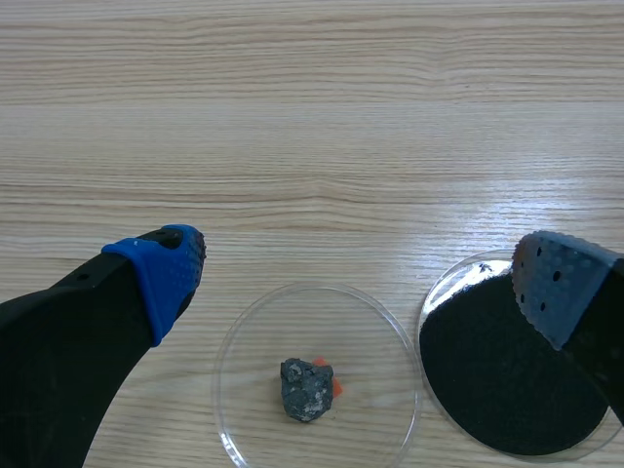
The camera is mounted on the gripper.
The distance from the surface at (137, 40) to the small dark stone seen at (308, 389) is 27.2 cm.
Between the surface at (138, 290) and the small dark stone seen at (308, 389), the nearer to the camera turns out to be the surface at (138, 290).
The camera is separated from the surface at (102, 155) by 24.0 cm.
